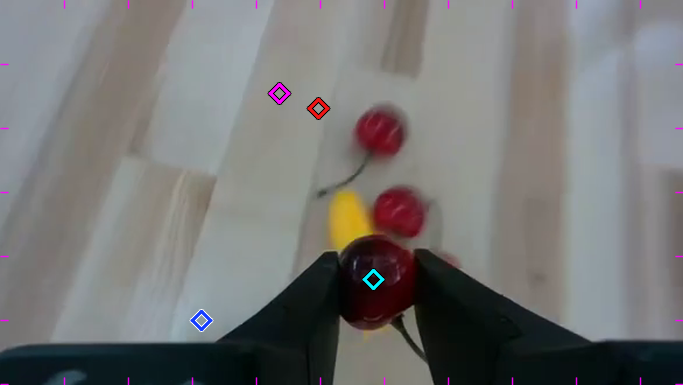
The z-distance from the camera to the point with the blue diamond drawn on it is 0.16 metres.
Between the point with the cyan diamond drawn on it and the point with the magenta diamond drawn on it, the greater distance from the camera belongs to the point with the magenta diamond drawn on it.
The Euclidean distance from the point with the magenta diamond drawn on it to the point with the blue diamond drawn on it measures 0.11 metres.
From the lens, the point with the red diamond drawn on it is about 0.20 metres away.
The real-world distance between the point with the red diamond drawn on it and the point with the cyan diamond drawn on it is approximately 0.12 metres.
